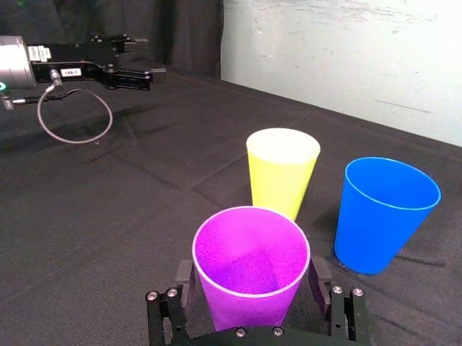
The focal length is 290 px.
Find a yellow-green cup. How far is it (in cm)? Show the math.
Position in the image: (281, 169)
Edges: (247, 158), (309, 180)
Size in pixels = sqrt((309 - 247)^2 + (180 - 158)^2) = 66 px
Physical size: about 5.5 cm
Distance from the camera = focal length * physical size / size in pixels = 290 * 5.5 / 66 = 24.2 cm
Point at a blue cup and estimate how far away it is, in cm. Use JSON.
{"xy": [386, 212], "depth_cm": 18.3}
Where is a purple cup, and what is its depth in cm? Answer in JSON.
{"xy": [252, 267], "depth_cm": 20.5}
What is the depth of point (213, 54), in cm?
84.4
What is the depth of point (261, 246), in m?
0.194
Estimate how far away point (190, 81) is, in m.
0.672
